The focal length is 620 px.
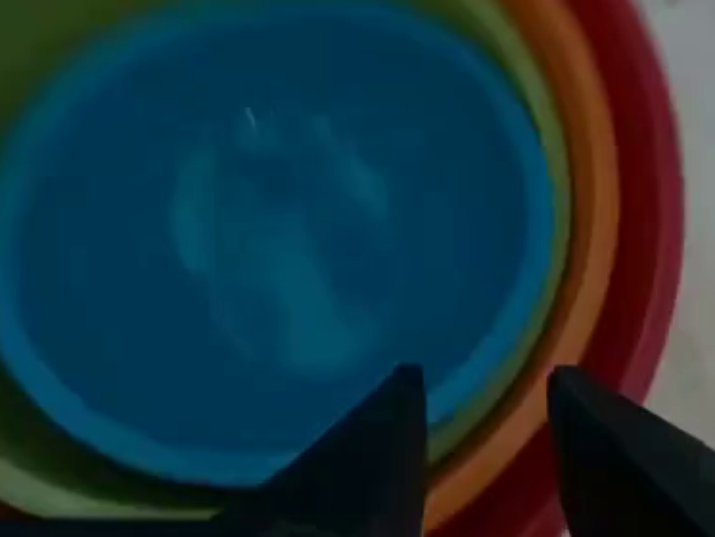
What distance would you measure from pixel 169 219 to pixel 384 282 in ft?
0.247

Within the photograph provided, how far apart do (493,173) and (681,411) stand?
137 mm

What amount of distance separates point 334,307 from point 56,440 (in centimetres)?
9.0

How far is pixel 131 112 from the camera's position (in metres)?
0.209

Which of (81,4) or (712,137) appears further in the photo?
(712,137)

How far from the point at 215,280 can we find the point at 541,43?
0.130 metres

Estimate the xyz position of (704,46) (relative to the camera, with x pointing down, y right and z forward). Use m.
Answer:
(-0.111, 0.174, 0.294)

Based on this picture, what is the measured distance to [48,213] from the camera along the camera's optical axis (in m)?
0.195

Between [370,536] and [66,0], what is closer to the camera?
[370,536]

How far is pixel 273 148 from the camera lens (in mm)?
225

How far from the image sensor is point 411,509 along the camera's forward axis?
0.085m

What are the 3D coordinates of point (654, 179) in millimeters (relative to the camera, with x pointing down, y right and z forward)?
(-23, 77, 154)

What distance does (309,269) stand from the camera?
0.724 feet

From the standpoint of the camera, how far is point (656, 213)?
151 millimetres

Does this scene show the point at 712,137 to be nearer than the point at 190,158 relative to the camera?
No

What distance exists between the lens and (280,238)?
0.224 meters

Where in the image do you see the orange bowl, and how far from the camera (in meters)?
(581, 219), 0.166 meters

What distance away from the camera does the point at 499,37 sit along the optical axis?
0.186 m
